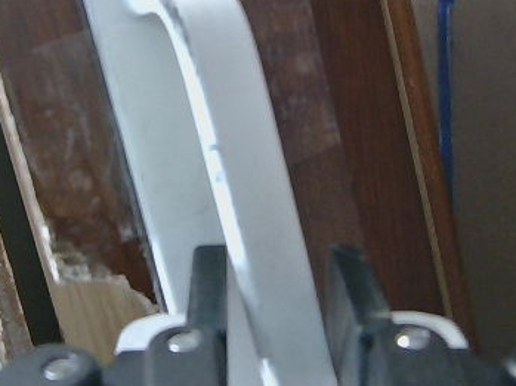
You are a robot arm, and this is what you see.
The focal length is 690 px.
Q1. The handle at pixel <216, 184>: lateral and vertical shift needed to align the TCP?
A1. 0.013 m to the left; 0.029 m up.

